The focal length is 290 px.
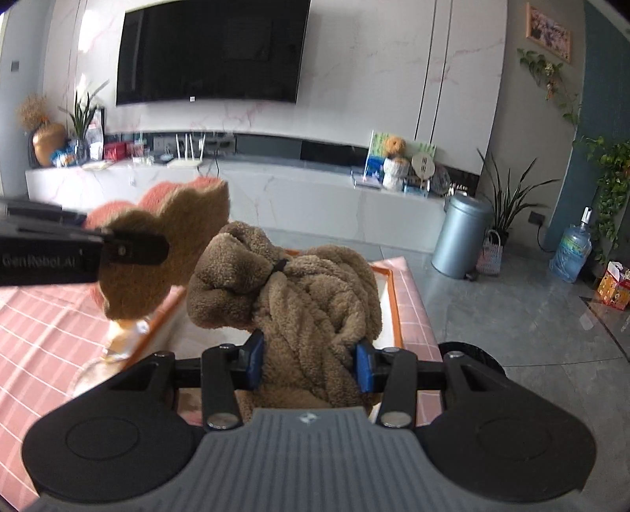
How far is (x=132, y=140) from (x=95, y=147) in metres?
0.321

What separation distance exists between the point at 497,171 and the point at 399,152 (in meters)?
0.691

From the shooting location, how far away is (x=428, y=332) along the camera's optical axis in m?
0.429

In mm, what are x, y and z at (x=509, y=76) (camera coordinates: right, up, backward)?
(1203, 1137, -1205)

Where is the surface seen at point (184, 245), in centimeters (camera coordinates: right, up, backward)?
(-8.7, 1.3, -18.9)

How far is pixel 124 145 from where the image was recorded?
1.593 meters

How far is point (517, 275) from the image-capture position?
1.511 metres

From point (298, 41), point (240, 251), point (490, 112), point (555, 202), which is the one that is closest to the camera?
point (240, 251)

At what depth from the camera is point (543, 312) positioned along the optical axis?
1212 millimetres

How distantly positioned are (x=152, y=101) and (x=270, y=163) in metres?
0.848

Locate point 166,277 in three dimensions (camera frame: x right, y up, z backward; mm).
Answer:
(-97, -9, -183)

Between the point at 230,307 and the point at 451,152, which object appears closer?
the point at 230,307

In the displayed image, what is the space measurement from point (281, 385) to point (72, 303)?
447 millimetres

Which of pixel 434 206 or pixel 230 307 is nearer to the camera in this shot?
pixel 230 307

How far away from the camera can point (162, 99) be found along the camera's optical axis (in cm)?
136.8

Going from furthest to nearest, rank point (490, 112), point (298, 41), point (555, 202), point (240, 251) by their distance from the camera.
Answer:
point (555, 202) > point (490, 112) > point (298, 41) > point (240, 251)

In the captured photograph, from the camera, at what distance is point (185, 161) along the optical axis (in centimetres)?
150.8

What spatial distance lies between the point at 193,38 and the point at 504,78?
5.975 feet

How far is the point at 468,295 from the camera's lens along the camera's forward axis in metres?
1.281

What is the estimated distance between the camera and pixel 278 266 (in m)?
0.150

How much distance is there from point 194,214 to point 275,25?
60.30 inches

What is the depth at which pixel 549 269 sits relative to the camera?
1.665 m
